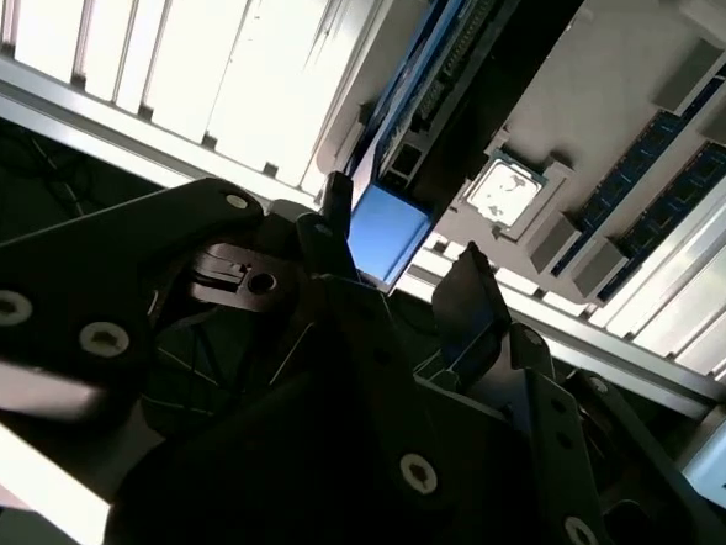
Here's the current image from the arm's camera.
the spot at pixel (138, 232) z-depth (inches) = 3
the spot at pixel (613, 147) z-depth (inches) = 11
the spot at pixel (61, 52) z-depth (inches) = 11
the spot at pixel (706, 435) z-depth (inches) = 14
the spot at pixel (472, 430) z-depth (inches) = 3
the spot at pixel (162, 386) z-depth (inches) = 59
